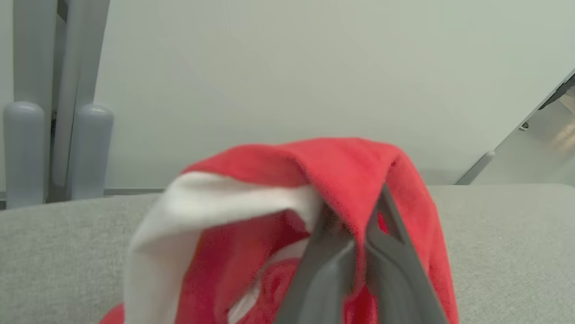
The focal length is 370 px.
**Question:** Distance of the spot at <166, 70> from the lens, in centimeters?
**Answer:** 52.0

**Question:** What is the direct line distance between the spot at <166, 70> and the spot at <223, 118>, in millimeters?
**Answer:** 114

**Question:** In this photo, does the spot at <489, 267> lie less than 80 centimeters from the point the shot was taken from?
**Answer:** yep

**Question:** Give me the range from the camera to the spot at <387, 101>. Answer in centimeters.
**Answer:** 68.3

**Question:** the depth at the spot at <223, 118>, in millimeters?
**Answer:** 603

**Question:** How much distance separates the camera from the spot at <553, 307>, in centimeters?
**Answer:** 34.6

